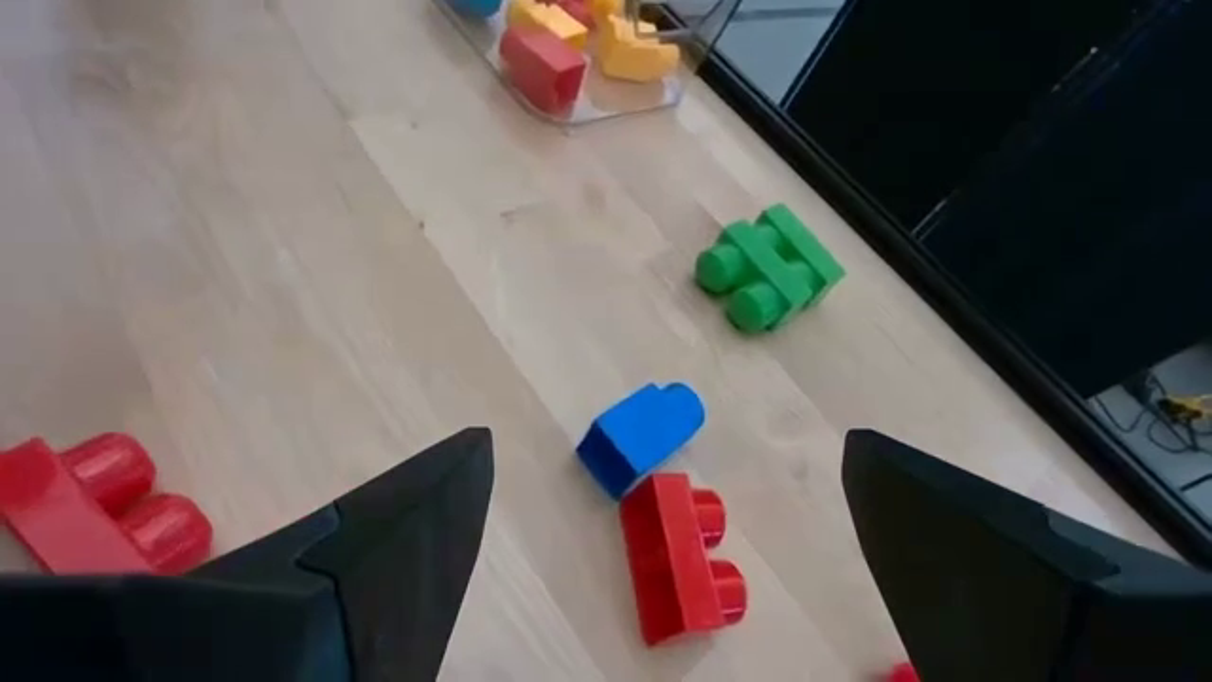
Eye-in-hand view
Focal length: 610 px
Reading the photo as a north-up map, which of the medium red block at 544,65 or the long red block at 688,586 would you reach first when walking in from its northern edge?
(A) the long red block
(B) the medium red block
B

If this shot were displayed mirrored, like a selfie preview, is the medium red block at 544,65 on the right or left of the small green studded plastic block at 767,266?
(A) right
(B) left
A

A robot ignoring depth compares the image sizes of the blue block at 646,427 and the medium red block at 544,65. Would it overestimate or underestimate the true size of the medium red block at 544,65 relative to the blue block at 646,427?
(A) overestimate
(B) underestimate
B

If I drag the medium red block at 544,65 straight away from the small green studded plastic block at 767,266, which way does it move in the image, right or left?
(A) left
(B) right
A

